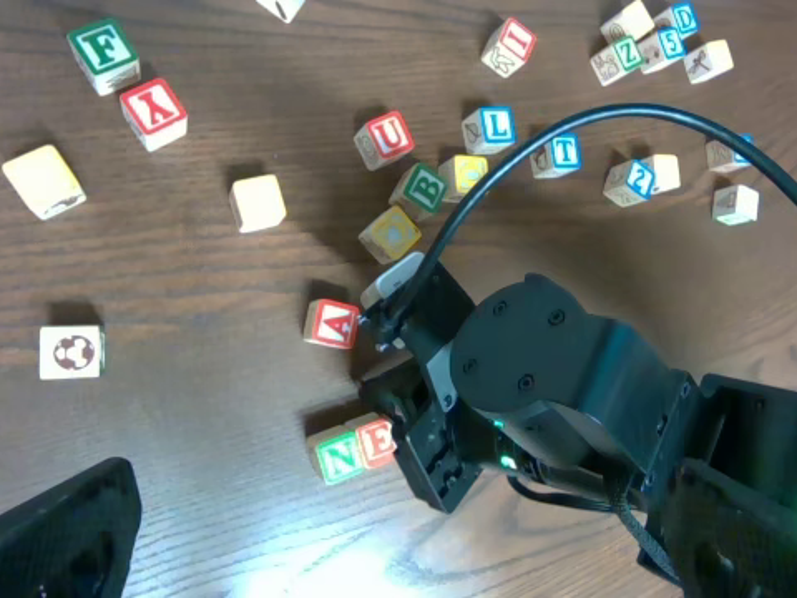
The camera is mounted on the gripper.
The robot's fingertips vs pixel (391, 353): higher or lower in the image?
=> In the image, the robot's fingertips appear lower than pixel (391, 353).
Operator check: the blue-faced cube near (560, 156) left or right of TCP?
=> For the blue-faced cube near (560, 156), it's right.
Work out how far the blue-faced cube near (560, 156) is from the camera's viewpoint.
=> Roughly 0.461 m.
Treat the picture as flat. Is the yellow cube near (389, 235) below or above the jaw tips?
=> In the picture, the yellow cube near (389, 235) is above the jaw tips.
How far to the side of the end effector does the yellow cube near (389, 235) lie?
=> 0.005 m to the left, roughly.
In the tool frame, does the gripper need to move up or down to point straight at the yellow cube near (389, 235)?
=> Move down.
